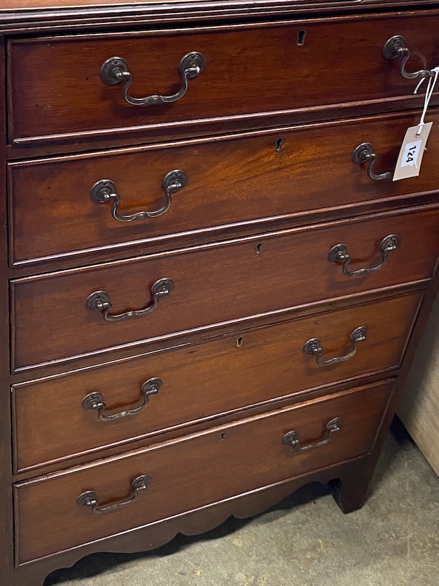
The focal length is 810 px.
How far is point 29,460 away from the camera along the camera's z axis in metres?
1.08

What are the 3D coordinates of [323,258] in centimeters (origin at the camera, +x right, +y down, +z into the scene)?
(14, -5, 108)

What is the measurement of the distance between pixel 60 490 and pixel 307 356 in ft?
1.28

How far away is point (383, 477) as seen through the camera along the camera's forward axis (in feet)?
5.28

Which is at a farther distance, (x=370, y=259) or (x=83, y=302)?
(x=370, y=259)

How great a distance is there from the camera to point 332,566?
4.78 ft

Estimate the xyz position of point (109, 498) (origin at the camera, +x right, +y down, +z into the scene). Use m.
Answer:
(-0.16, 0.29, 1.21)

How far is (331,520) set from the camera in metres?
1.53

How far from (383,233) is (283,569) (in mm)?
655

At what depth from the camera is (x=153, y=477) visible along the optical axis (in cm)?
122

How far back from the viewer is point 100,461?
1.15 m

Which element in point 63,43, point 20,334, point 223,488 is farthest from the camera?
point 223,488

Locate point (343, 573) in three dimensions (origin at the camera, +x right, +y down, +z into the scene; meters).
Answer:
(0.21, 0.47, 1.45)

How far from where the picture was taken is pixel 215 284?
1.02 m

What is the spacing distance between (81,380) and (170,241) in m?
0.22

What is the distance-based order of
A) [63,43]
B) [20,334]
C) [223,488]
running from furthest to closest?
[223,488] > [20,334] > [63,43]

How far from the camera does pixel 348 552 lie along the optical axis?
1.48 m

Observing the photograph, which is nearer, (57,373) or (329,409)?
(57,373)

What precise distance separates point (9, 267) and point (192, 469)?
0.52 m

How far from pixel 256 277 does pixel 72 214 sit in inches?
11.3

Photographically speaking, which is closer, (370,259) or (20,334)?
(20,334)

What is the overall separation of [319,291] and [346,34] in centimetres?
38

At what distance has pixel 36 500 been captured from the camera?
1.13m
